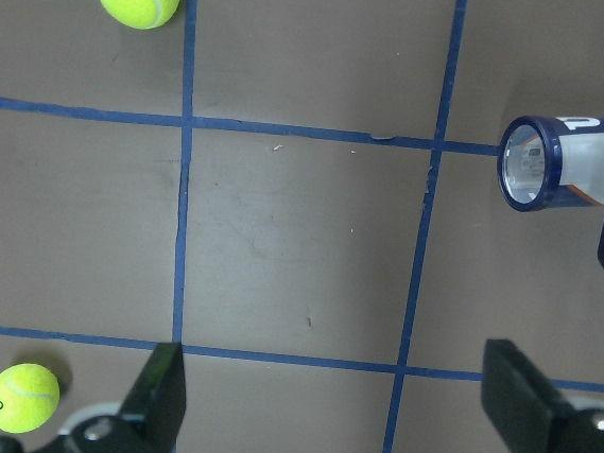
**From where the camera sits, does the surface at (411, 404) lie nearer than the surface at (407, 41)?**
no

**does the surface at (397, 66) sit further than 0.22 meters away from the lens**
yes

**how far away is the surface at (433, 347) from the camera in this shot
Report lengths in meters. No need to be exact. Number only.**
0.52

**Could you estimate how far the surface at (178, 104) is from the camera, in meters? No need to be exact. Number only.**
0.46

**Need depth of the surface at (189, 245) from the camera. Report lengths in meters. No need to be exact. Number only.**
0.50

